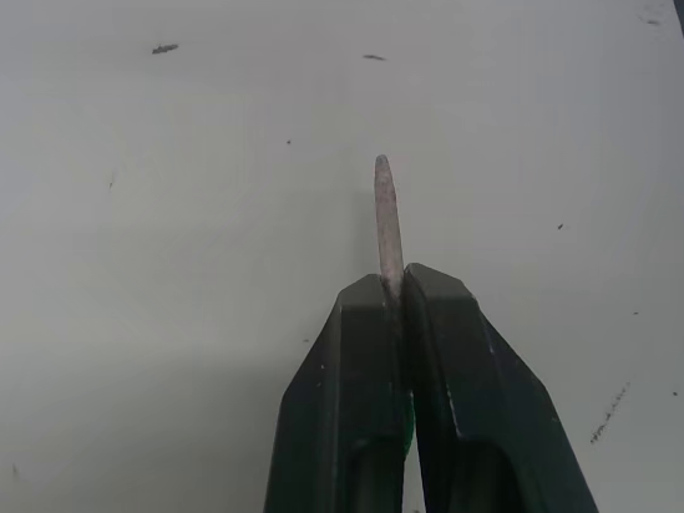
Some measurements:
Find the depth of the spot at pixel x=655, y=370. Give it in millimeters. It's 104 mm away.
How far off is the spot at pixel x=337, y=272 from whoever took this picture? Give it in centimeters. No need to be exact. Around 11 cm.
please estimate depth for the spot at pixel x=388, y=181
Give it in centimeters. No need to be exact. I'd say 11 cm.
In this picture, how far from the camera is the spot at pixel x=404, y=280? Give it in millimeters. Maybe 90 mm.
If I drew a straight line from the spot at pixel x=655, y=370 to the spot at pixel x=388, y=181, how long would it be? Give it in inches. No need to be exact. About 3 in, straight-line.
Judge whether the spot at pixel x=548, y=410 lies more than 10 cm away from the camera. No.
